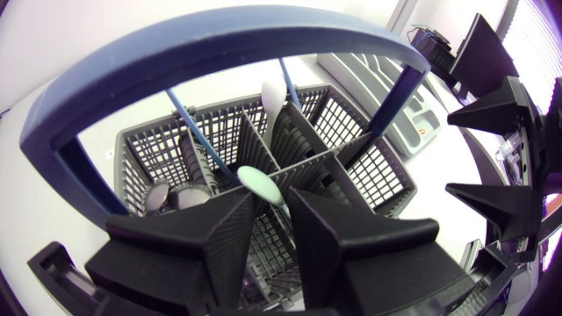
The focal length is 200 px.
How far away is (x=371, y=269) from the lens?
32 millimetres

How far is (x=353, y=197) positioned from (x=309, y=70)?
0.37 meters

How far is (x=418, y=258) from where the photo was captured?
3.2 centimetres

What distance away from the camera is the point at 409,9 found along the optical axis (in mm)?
540

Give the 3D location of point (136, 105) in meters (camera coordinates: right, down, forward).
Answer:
(-0.234, -0.064, 0.280)

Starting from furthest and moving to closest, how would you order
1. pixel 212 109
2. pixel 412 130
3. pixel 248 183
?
pixel 412 130 > pixel 212 109 > pixel 248 183

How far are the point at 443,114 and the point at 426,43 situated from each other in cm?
65.3

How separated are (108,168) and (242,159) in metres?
0.20

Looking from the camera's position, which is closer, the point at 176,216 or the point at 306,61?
the point at 176,216

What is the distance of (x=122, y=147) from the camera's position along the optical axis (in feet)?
0.42

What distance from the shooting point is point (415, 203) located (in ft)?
0.93

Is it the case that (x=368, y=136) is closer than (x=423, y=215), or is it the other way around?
(x=368, y=136)

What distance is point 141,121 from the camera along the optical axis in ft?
0.87

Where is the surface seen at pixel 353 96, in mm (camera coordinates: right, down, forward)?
(183, -107, 417)

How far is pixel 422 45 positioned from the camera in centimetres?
87.5

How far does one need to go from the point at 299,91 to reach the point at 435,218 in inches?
14.04

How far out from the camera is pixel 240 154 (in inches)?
8.10

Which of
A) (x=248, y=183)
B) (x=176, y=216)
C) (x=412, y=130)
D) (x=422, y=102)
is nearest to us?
(x=176, y=216)

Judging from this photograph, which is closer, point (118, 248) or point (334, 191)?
point (118, 248)

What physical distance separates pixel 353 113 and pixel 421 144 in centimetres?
27.9

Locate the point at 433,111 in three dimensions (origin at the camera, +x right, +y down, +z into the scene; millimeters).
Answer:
(479, -94, 447)

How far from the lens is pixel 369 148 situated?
18.2 cm

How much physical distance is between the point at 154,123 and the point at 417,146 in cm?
43.8
